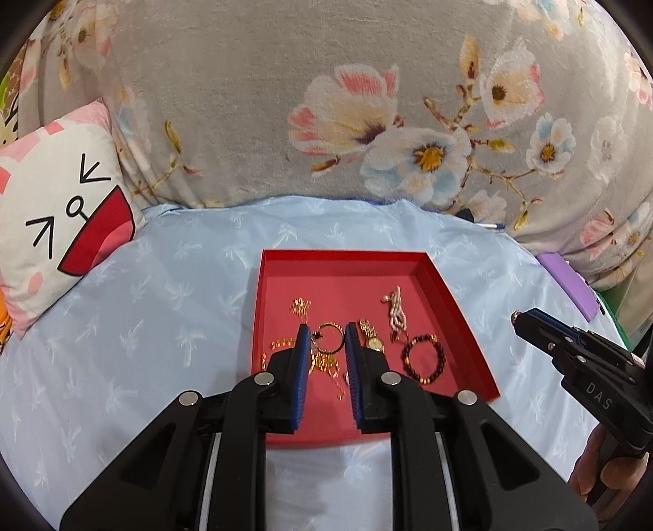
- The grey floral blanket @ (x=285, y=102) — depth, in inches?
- 13.2in, roughly.
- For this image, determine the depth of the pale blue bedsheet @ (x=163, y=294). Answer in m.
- Depth: 0.296m.
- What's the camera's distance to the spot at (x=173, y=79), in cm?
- About 26.9cm.
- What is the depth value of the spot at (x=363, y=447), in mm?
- I'd say 192mm.
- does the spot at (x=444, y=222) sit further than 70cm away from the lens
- Nope.
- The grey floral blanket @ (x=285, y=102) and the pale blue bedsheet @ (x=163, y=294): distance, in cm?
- I get 34.4cm.
